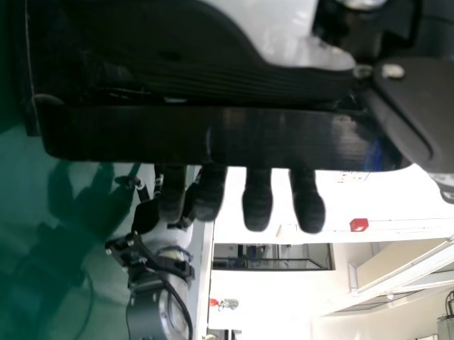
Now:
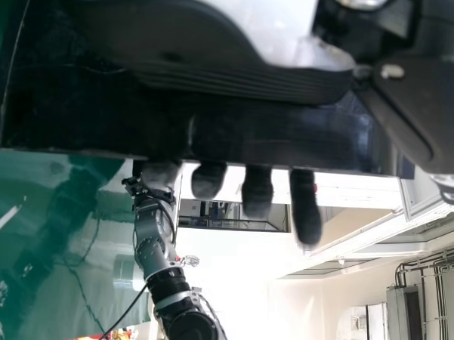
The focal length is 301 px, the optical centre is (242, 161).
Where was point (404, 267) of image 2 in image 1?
out of view
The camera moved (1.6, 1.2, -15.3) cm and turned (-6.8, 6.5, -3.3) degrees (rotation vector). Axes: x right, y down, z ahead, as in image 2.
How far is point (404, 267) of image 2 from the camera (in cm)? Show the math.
Match in image 1: out of view, so can't triangulate
Depth ≈ 380.2 cm
